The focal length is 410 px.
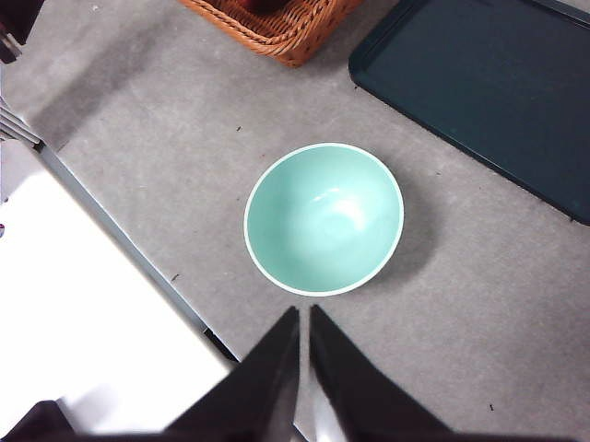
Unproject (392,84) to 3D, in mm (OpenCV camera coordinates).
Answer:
(84, -126, 388)

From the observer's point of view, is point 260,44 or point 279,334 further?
point 260,44

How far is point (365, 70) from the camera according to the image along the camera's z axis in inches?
15.78

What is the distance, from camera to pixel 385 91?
38.4 centimetres

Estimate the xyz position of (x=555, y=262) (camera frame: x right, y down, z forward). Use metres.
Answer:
(0.185, 0.032, 0.306)

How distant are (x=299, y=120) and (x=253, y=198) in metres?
0.118

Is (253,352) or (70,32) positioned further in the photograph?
(70,32)

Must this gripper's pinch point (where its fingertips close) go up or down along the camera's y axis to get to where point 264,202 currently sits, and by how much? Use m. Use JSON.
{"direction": "up", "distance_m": 0.044}

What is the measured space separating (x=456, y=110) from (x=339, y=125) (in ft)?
0.339

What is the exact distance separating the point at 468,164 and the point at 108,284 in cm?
34.3

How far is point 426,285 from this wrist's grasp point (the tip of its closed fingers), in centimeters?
22.4

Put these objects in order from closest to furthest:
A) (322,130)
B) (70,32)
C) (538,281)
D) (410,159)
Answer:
(538,281) < (410,159) < (322,130) < (70,32)

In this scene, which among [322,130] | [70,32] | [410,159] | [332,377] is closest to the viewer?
[332,377]

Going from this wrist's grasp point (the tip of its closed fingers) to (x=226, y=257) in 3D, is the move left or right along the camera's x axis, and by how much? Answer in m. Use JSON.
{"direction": "left", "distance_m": 0.069}

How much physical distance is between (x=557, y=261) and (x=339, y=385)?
0.291 m

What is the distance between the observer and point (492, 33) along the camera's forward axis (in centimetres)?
37.8

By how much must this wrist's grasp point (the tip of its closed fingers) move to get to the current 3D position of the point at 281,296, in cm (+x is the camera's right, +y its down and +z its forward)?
(-1.8, 3.5, 22.7)

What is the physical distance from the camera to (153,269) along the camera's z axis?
0.390m

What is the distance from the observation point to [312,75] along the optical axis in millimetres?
418

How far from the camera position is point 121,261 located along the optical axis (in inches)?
15.72

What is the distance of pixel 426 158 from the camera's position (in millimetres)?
359

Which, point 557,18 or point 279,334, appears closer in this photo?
point 279,334

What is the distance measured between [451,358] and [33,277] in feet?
1.304

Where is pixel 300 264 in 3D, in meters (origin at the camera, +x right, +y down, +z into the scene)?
(-0.001, 0.037, 0.337)

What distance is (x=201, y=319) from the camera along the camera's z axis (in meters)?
0.359

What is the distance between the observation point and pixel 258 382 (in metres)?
0.080

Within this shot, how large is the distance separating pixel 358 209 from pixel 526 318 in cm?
14.8
